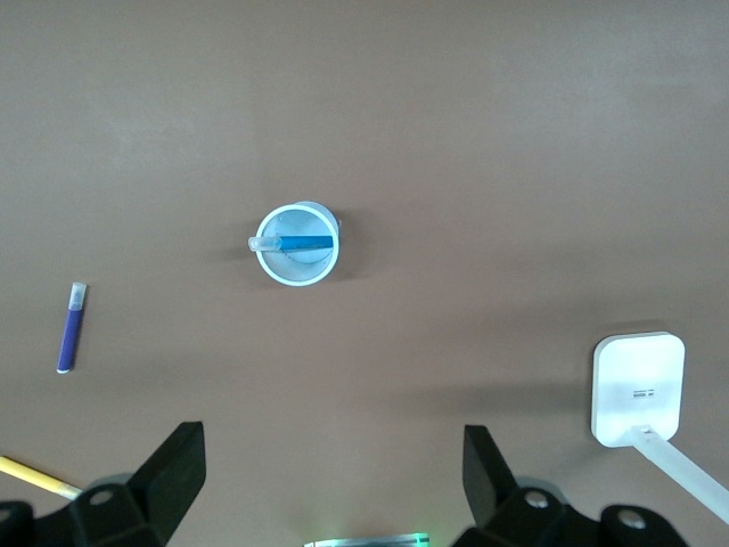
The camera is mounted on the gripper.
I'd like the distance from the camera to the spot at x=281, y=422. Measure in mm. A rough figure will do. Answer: 636
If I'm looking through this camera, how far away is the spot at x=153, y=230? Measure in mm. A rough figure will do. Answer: 570
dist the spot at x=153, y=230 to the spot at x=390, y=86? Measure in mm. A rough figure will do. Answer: 353
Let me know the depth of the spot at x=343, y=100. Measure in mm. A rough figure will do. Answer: 537
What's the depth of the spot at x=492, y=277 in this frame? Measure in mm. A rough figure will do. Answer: 590
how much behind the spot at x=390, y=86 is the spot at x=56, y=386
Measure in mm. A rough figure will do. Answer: 85
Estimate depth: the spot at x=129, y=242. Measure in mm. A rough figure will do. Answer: 573
